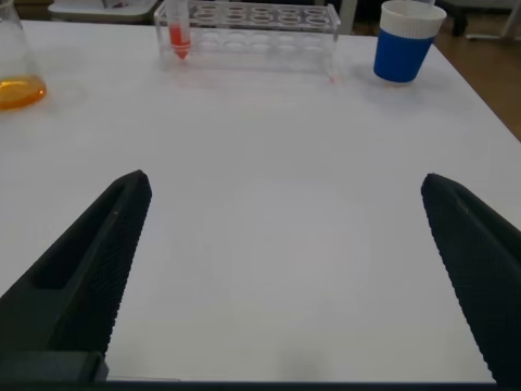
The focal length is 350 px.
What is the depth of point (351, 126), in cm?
41.2
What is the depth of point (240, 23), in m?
0.481
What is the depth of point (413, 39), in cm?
43.8
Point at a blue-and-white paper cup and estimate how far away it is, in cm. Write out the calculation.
Position in the image: (410, 20)
Edge pixels: (378, 38), (430, 45)
Size in the image = √((430 − 378)² + (45 − 38)²) = 52 px
Physical size ≈ 6.5 cm
Depth = focal length × physical size / size in the image = 350 × 6.5 / 52 = 43.8 cm
